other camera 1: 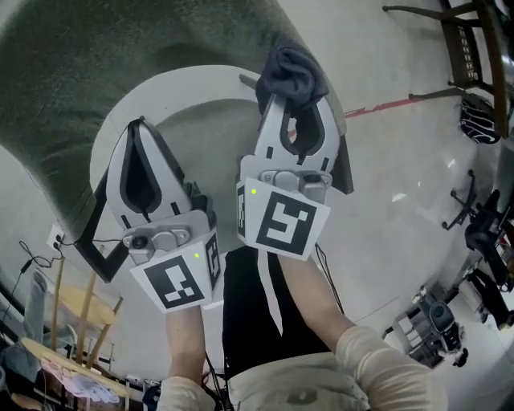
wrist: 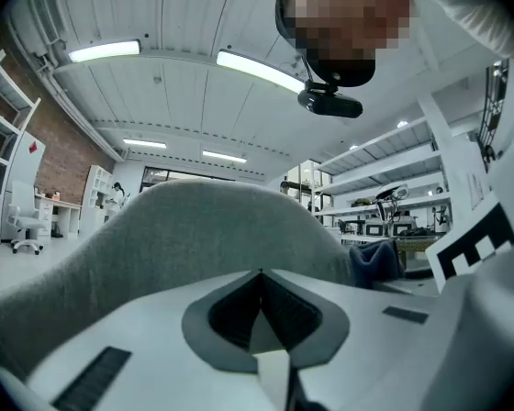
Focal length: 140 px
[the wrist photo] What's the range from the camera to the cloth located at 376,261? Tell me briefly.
Its depth is about 0.5 ft.
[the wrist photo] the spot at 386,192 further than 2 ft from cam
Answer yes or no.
Yes.
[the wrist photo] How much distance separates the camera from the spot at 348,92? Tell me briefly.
Looks like 5.3 ft.
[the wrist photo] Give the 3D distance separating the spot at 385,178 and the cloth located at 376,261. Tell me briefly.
They're about 6.9 ft apart.
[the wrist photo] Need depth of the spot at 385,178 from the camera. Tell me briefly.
Depth: 4.8 ft.
